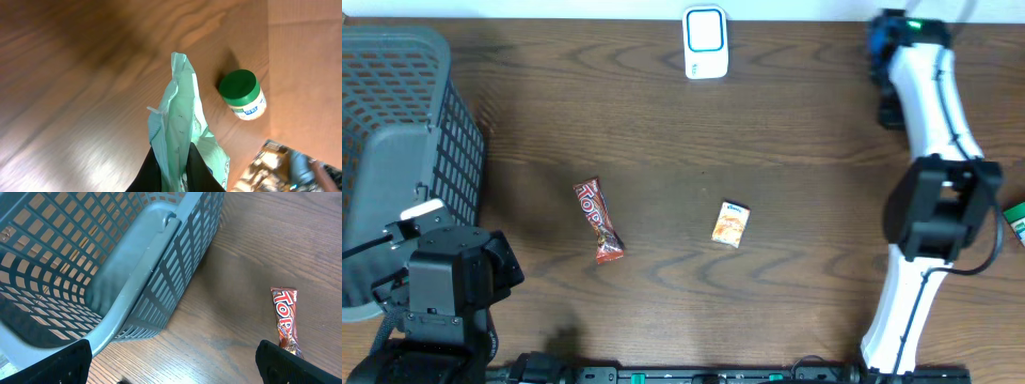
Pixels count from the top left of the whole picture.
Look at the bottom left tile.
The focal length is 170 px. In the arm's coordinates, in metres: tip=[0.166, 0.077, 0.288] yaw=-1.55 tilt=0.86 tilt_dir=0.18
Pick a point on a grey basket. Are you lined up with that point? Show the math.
Grey basket: pixel (134, 293)
Where the gripper would land if lowered vertically: (197, 357)
Offset right in the image ≈ -0.035 m
Offset up in the image ≈ 0.045 m
Image right, in the arm's axes = (cos(yaw), sin(yaw)) = (cos(-1.55), sin(-1.55)) = (0.021, -1.000)
Image up, in the arm's axes = (-sin(yaw), cos(yaw)) = (1.000, 0.021)
Move = offset right × image right + offset up × image up = -0.035 × (0.021, -1.000) + 0.045 × (1.000, 0.021) = (0.044, 0.036) m
Goal = tip + move = (0.166, 0.077) + (0.044, 0.036) = (0.210, 0.113) m
Length of the move = √(0.044² + 0.036²) = 0.057 m
Lined up (within 0.02 m)? 0.057 ≥ 0.02, so no
